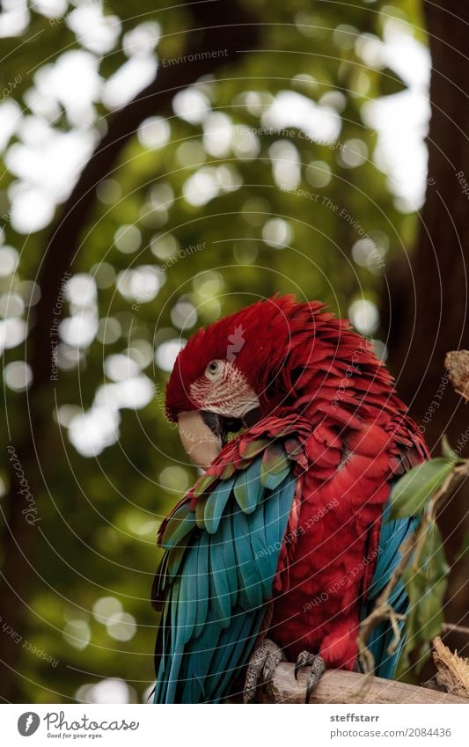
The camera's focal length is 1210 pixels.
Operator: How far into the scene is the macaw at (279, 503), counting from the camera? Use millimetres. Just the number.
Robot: 1153
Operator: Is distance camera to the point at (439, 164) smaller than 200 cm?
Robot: yes
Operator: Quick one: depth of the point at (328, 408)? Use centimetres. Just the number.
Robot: 118
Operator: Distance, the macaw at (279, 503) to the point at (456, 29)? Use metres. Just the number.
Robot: 0.72
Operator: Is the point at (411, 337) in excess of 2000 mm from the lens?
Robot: no
